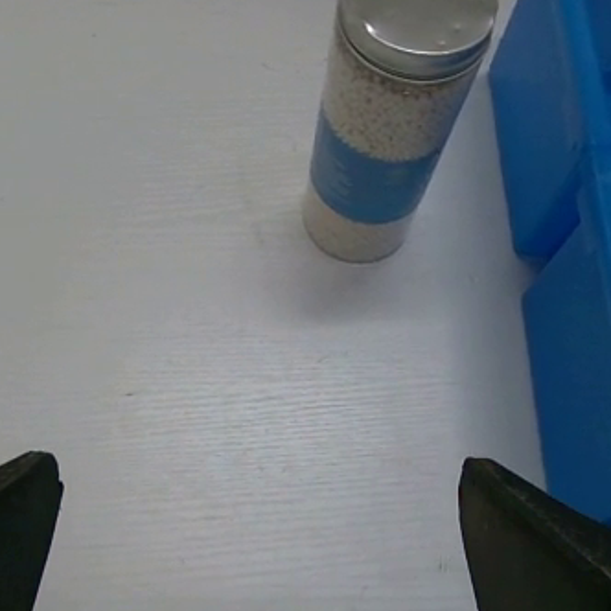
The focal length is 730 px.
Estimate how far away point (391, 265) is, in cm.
39.2
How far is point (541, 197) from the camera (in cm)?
35.4
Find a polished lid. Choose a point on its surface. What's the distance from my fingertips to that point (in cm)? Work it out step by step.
Where the fingertips would meet: pixel (254, 473), depth: about 14.9 cm
Polished lid: pixel (418, 2), depth: about 25.7 cm
Ahead = object depth - fingertip depth = 25.7 - 14.9 = 10.8 cm
Right of the fingertips: about 5.5 cm
Down from the fingertips: about -15.6 cm
Straight-line distance = sqrt(ahead^2 + right^2 + down^2) = sqrt(10.8^2 + 5.5^2 + (-15.6)^2) = 19.8 cm
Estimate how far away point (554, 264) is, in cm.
33.9
